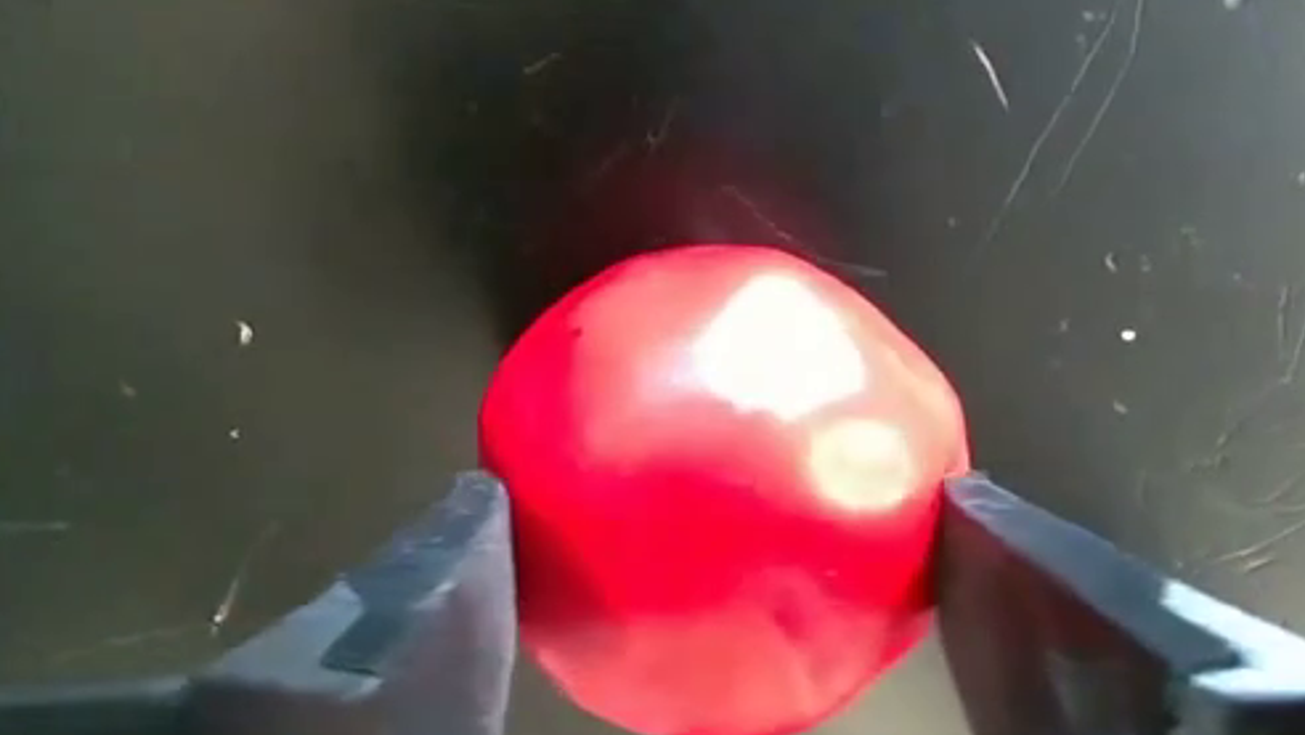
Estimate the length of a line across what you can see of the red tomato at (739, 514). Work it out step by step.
True size ≈ 6.1 cm
Opposite edges: (680, 249), (789, 733)
Size in pixels = sqrt((789 - 680)^2 + (733 - 249)^2) = 496 px
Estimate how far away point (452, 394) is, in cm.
14.5
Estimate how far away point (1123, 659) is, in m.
0.066
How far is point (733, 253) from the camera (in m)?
0.110
